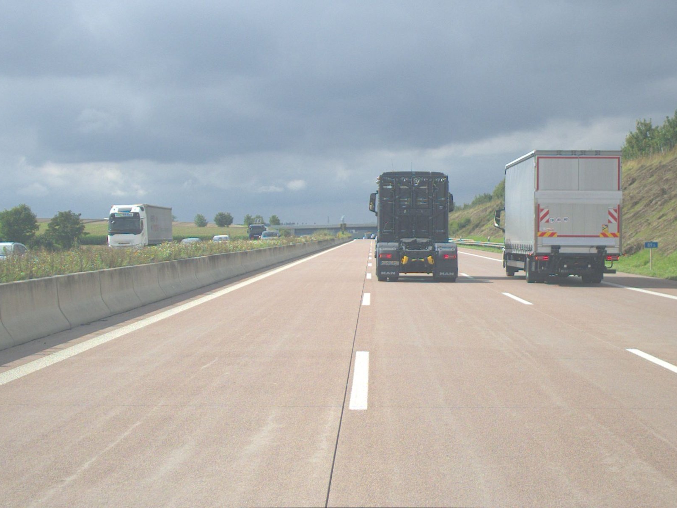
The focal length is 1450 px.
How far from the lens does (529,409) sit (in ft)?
41.1

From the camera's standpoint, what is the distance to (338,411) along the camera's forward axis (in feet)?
40.3

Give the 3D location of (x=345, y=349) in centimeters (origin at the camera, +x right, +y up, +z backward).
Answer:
(9, -121, -1863)

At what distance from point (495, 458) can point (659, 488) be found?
1325 millimetres

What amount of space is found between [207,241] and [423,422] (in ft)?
106

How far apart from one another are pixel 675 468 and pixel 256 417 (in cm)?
382

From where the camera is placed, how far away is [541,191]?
40.8 meters

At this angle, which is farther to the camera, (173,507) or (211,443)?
(211,443)

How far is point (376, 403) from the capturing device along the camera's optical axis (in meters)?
12.9

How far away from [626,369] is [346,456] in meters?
6.96

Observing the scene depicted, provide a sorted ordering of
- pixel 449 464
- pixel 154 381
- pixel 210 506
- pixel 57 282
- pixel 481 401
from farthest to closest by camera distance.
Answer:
pixel 57 282 > pixel 154 381 > pixel 481 401 > pixel 449 464 > pixel 210 506

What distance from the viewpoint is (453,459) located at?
9768 millimetres

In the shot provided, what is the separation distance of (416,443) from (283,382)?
14.5ft

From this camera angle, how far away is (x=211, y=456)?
9.81 m

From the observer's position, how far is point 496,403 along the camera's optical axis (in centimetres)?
1294

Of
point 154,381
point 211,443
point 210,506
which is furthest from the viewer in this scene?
point 154,381

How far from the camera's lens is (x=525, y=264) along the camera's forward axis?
50141 mm

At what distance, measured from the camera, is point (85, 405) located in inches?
493

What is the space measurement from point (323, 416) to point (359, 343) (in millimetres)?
7357

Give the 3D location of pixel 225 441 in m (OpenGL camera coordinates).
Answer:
(-0.82, -1.35, -10.53)

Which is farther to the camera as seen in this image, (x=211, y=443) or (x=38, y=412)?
(x=38, y=412)

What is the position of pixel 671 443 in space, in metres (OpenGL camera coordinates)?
(2.39, -1.35, -10.39)

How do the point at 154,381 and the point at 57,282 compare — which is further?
the point at 57,282
